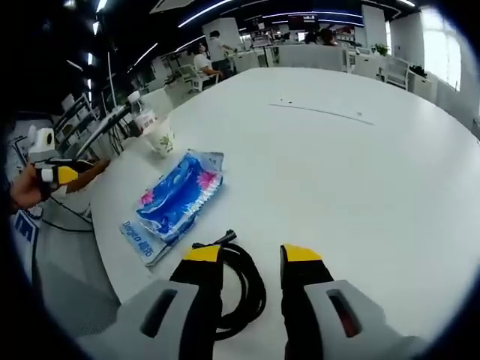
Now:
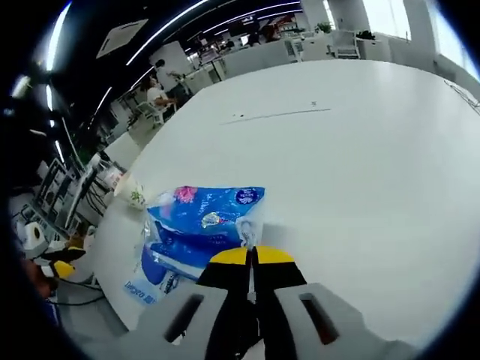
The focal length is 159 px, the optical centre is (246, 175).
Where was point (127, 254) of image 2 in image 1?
[135, 196]
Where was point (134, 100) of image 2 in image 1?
[177, 62]
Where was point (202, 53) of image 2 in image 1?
[257, 37]
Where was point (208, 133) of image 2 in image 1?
[252, 107]
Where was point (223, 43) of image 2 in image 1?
[279, 34]
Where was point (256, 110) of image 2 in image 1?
[303, 101]
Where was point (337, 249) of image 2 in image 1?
[352, 243]
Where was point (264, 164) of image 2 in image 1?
[303, 148]
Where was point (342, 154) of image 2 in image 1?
[374, 164]
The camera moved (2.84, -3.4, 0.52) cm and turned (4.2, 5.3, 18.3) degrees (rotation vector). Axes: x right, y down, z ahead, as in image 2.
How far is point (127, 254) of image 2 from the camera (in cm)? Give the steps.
In image 1: (135, 196)
Lens distortion: too large to triangulate
Depth ~ 24.8 cm
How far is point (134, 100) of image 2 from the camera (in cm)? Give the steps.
In image 1: (177, 62)
Lens distortion: too large to triangulate
Depth ~ 383.7 cm
